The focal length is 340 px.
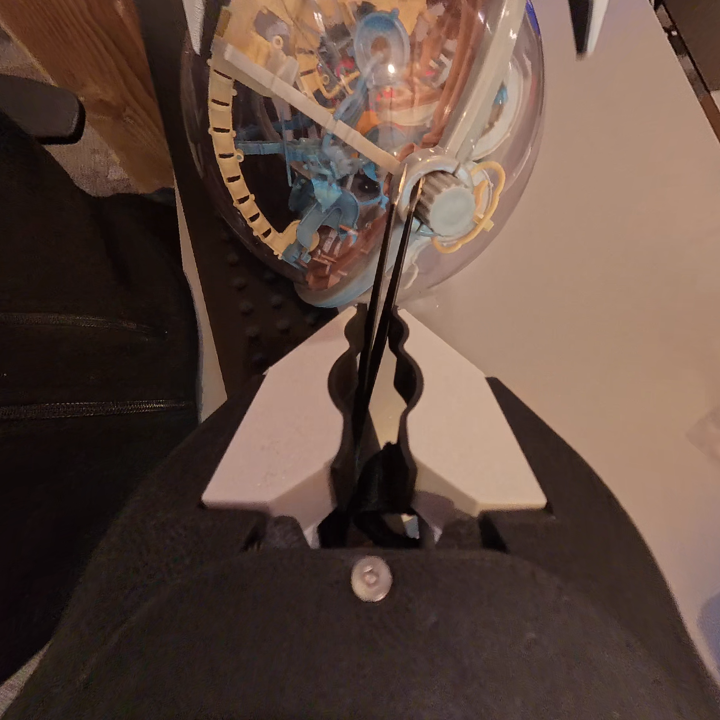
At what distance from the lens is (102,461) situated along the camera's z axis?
20.5cm

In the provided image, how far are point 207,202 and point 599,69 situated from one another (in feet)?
1.485

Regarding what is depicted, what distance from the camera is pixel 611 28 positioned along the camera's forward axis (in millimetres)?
371

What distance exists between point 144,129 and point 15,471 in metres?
0.874

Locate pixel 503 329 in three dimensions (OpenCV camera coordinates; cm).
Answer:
(13.1, -2.8, 30.4)

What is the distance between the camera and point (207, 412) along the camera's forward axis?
28.5cm

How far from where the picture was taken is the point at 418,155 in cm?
11.7

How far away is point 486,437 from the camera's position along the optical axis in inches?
3.00

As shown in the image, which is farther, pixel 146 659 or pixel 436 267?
pixel 436 267

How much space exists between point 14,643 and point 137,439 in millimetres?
109

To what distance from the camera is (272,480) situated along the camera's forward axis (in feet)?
0.227

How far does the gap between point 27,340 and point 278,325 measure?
0.462ft

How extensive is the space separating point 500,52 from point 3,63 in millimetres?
1956

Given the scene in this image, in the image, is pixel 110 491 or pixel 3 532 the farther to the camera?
pixel 110 491

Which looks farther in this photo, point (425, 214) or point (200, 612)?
point (425, 214)

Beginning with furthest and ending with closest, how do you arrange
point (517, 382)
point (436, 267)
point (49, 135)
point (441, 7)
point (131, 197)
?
point (49, 135)
point (131, 197)
point (517, 382)
point (436, 267)
point (441, 7)

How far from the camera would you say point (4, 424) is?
16.3 cm

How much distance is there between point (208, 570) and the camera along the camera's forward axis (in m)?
0.053

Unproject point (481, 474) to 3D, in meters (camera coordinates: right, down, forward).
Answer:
(0.024, 0.023, 0.069)

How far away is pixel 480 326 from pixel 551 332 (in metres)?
0.067

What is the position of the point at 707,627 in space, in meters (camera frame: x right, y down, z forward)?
(0.272, 0.208, 0.268)

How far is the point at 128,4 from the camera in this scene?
0.567 m

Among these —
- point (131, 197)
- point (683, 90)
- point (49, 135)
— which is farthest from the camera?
point (49, 135)
